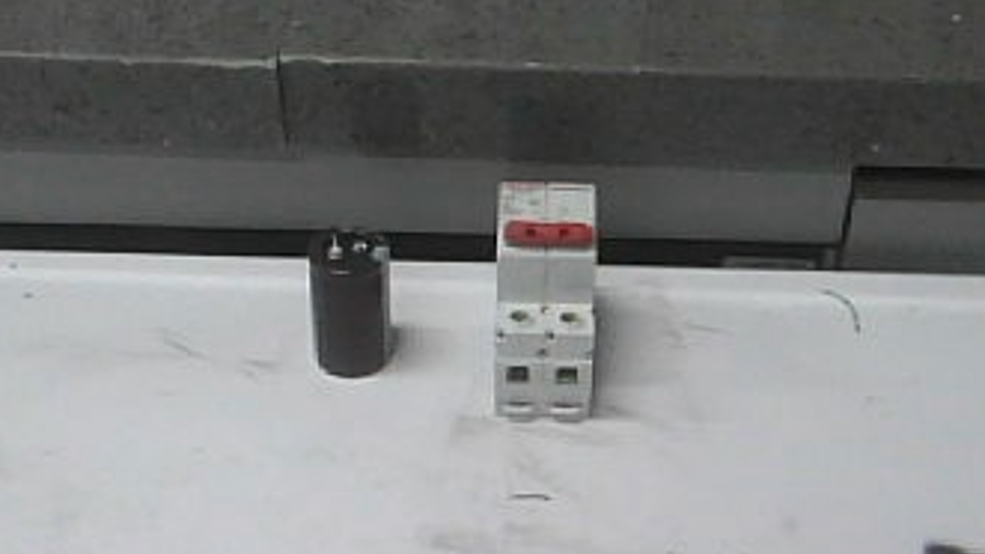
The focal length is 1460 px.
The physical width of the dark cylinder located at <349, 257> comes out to 2.7cm.
